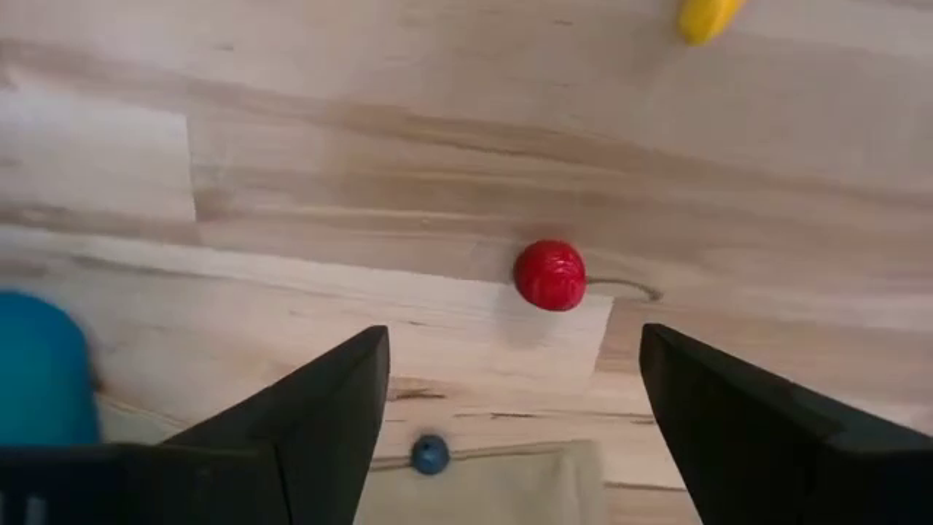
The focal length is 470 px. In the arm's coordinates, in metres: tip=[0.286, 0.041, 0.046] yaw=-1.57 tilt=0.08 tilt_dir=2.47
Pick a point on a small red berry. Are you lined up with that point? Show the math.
Small red berry: at (550, 276)
Spot straight below the gripper: (517, 261)
Error right in the picture ≈ 0.010 m
Error up in the picture ≈ -0.001 m
Picture right, in the arm's axes = (cos(yaw), sin(yaw)) = (cos(-1.57), sin(-1.57)) = (0.001, -1.000)
Picture up, in the arm's axes = (-sin(yaw), cos(yaw)) = (1.000, 0.001)
Move = error right · picture right + error up · picture up = 0.010 · (0.001, -1.000) + (-0.001) · (1.000, 0.001) = (-0.001, -0.010) m
Goal = tip + move = (0.286, 0.041) + (-0.001, -0.010) = (0.285, 0.031) m
Length of the move = √((-0.001)² + (-0.010)²) = 0.010 m
Lined up (within 0.02 m)? 0.010 < 0.02, so yes
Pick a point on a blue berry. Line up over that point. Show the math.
Blue berry: at (429, 455)
Spot straight below the gripper: (517, 261)
Error right in the picture ≈ -0.031 m
Error up in the picture ≈ -0.080 m
Picture right, in the arm's axes = (cos(yaw), sin(yaw)) = (cos(-1.57), sin(-1.57)) = (0.001, -1.000)
Picture up, in the arm's axes = (-sin(yaw), cos(yaw)) = (1.000, 0.001)
Move = error right · picture right + error up · picture up = -0.031 · (0.001, -1.000) + (-0.080) · (1.000, 0.001) = (-0.080, 0.031) m
Goal = tip + move = (0.286, 0.041) + (-0.080, 0.031) = (0.206, 0.072) m
Length of the move = √((-0.080)² + 0.031²) = 0.086 m
Lined up before the move (within 0.02 m)? 0.086 ≥ 0.02, so no
